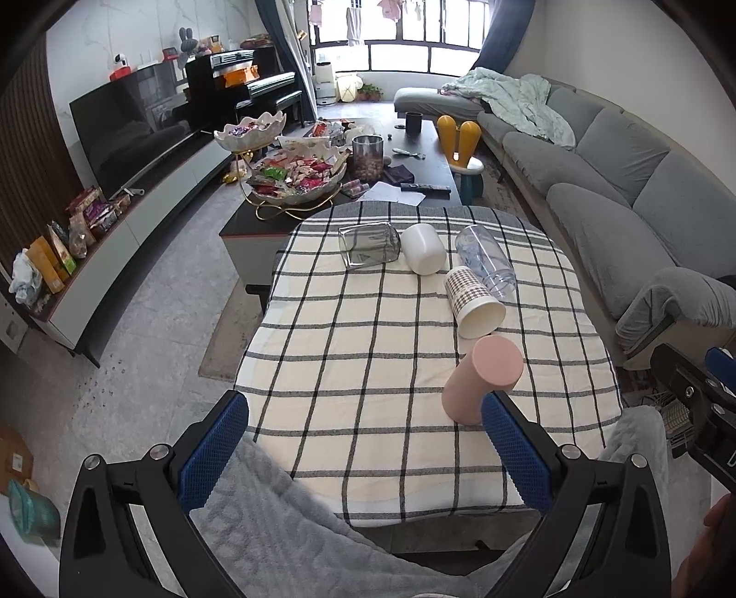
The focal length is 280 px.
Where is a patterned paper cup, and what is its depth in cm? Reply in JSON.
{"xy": [474, 303], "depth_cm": 35.0}
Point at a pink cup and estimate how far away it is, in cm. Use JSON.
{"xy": [481, 379], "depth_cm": 24.4}
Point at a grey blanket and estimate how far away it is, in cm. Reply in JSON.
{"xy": [285, 520], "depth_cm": 22.3}
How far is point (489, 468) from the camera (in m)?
0.277
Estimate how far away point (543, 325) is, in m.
0.396
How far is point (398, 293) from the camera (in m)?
0.445
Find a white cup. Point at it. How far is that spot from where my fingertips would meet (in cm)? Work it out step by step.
Where the fingertips would meet: pixel (364, 386), depth ≈ 13.1 cm
White cup: pixel (423, 255), depth ≈ 42.8 cm
Forward = object depth - fingertip depth = 42.8 - 13.1 = 29.7 cm
Right of the fingertips ≈ 9.2 cm
Down from the fingertips ≈ -12.3 cm
Total distance = √(forward² + right² + down²) = √(29.7² + 9.2² + (-12.3)²) = 33.4 cm
